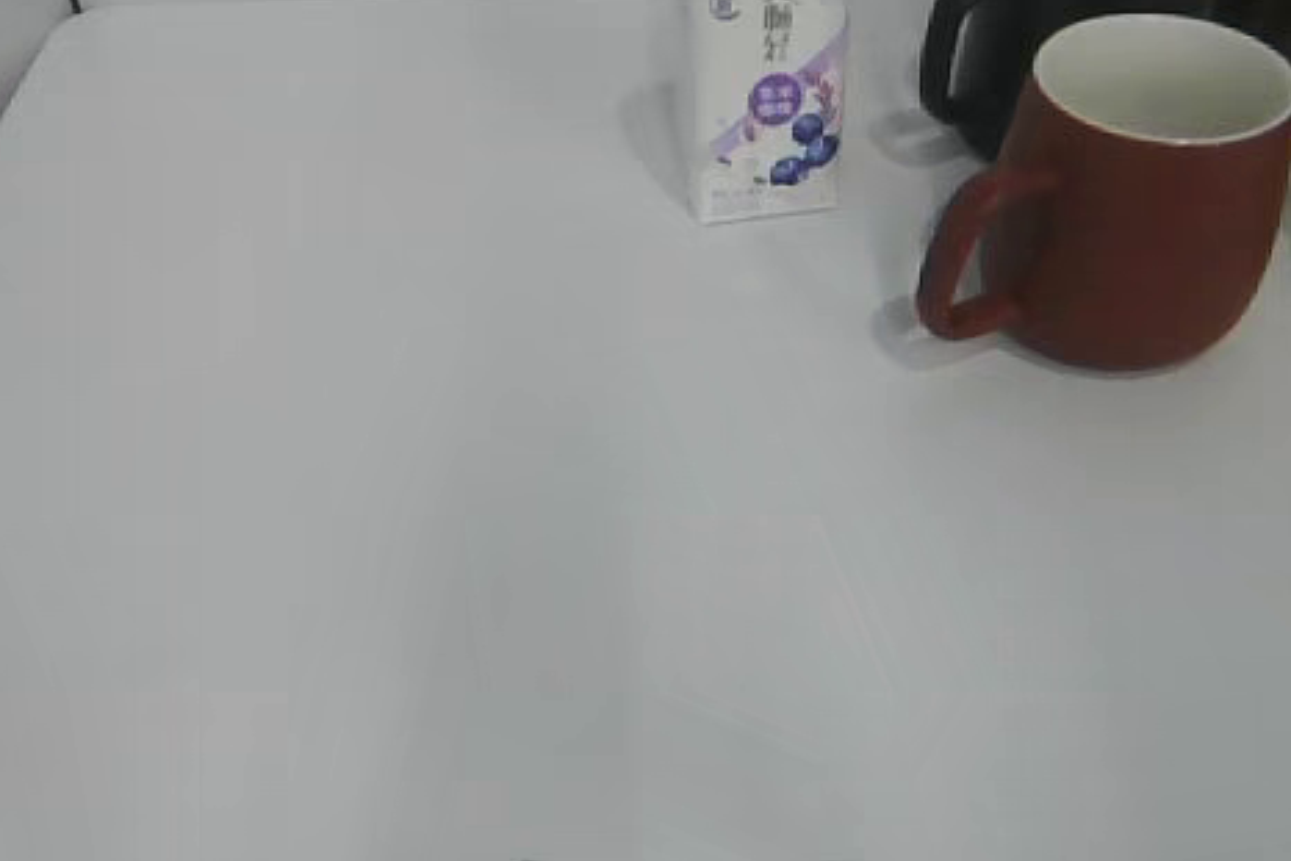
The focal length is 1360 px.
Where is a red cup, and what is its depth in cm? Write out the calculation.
Location: (1148, 192)
Opposite edges: (993, 160), (1277, 224)
Size in the image = √((1277 - 993)² + (224 - 160)²) = 291 px
Real size ≈ 8.6 cm
Distance from the camera = focal length · real size / size in the image = 1360 · 8.6 / 291 = 40.2 cm
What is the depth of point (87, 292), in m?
0.492
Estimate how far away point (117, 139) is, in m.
0.564
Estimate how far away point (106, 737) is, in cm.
35.7
